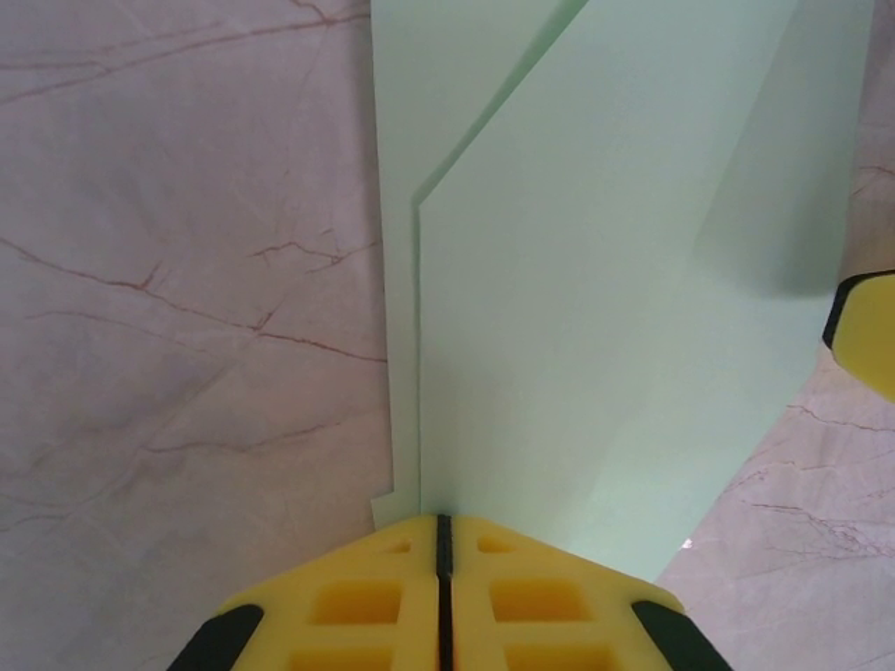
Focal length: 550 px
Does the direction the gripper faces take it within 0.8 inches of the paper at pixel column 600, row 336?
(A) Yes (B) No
(B)
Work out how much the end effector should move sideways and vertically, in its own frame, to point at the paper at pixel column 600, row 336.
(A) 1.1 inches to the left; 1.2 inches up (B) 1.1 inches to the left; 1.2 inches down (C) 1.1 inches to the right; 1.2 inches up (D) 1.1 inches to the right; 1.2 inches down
(C)
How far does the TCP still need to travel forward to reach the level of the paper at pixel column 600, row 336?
0.7 inches
